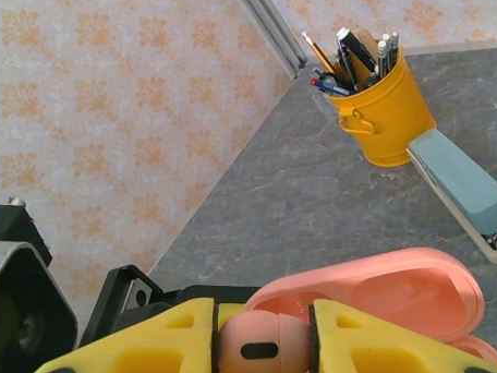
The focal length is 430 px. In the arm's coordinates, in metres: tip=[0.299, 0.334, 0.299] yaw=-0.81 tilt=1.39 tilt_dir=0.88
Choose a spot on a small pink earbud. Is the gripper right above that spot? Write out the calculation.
Small pink earbud: pixel (261, 339)
Going straight down, the gripper lands at: (269, 321)
Error right in the image ≈ 0.003 m
Error up in the image ≈ -0.008 m
Image right, in the arm's axes = (cos(yaw), sin(yaw)) = (cos(-0.81), sin(-0.81)) = (0.689, -0.724)
Image up, in the arm's axes = (-sin(yaw), cos(yaw)) = (0.724, 0.689)
Move = error right × image right + error up × image up = 0.003 × (0.689, -0.724) + (-0.008) × (0.724, 0.689) = (-0.004, -0.008) m
Target = tip + move = (0.299, 0.334) + (-0.004, -0.008) = (0.295, 0.326) m
Distance to move = √((-0.004)² + (-0.008)²) = 0.009 m
Lined up (within 0.02 m)? 0.009 < 0.02, so yes
